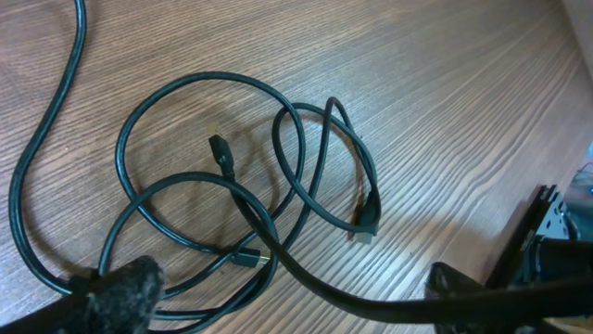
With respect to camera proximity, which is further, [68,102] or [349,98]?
[349,98]

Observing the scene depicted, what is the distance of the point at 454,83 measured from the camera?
40.8 cm

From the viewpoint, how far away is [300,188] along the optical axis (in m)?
0.241

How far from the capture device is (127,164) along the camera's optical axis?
0.675ft

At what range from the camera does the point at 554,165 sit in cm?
52.6

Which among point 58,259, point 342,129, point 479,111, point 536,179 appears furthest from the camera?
point 536,179

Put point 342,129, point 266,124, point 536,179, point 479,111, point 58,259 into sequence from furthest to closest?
point 536,179 > point 479,111 > point 342,129 > point 266,124 > point 58,259

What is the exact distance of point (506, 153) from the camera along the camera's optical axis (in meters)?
0.453

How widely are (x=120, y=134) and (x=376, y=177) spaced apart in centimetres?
23.6

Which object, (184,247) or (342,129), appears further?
(342,129)

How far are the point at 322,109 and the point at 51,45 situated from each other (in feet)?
0.694

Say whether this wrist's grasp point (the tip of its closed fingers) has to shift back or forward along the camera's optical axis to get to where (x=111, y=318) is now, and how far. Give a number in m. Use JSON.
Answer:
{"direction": "back", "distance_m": 0.023}

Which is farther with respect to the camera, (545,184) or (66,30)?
(545,184)

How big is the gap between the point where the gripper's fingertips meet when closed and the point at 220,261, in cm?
14.1

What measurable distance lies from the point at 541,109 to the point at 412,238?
40.8 centimetres

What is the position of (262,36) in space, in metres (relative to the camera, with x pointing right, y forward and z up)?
(-0.031, 0.271, 0.118)

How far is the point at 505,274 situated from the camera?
1.273ft

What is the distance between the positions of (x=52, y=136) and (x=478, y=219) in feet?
1.498

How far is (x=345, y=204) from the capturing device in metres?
0.292

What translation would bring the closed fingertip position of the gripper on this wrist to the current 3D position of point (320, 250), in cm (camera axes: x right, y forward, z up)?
(2.2, 17.7, -4.2)

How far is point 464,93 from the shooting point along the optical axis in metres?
0.417

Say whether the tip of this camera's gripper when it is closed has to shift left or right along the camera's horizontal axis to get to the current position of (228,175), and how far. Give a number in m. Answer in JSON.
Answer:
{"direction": "left", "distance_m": 0.050}

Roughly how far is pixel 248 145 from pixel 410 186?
0.638 feet

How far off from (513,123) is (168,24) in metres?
0.510

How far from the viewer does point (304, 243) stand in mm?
265

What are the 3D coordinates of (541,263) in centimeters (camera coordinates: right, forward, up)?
(31.9, 38.7, -12.5)

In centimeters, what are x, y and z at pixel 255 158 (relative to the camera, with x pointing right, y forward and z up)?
(-3.5, 25.3, 0.8)
